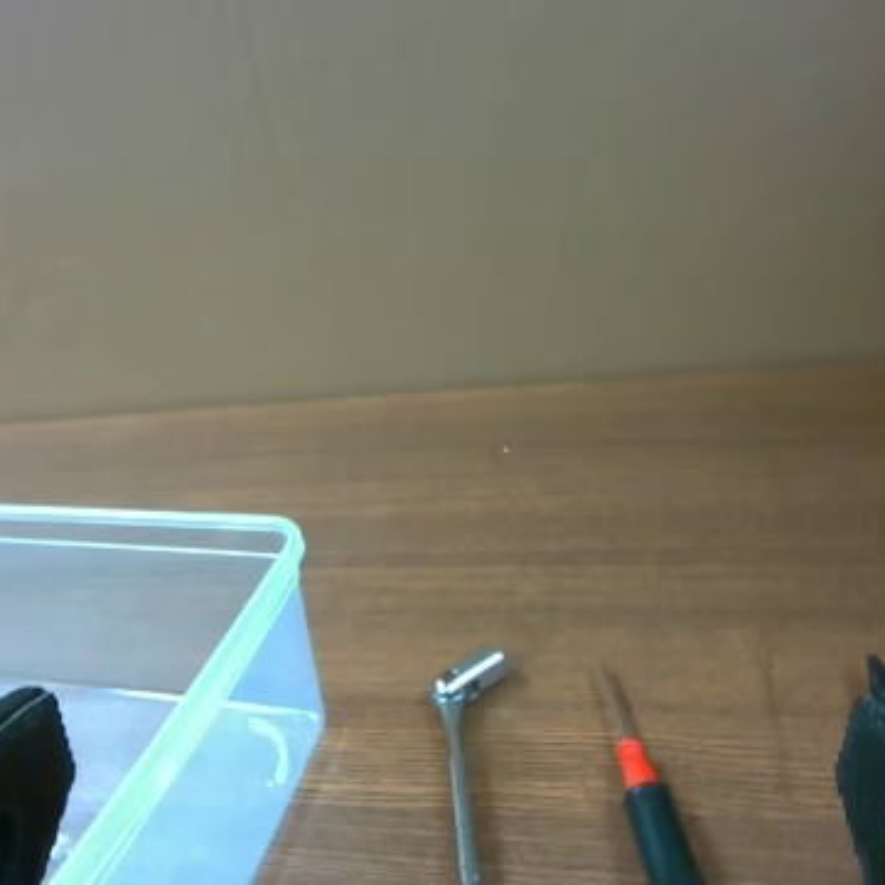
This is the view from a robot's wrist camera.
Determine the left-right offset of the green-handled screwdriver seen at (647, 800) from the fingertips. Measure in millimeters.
66 right
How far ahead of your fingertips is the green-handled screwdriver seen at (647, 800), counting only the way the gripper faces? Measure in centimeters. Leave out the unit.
13.0
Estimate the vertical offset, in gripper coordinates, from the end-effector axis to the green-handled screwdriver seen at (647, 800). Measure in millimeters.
160 down
